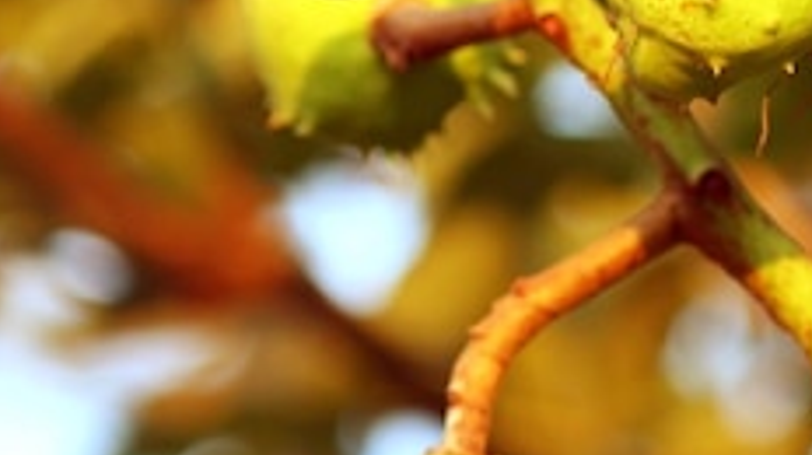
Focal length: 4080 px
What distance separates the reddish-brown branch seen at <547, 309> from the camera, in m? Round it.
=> 0.63 meters.
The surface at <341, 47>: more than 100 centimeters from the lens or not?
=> Nope.
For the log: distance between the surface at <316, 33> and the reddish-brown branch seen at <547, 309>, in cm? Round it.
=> Just about 9 centimeters.
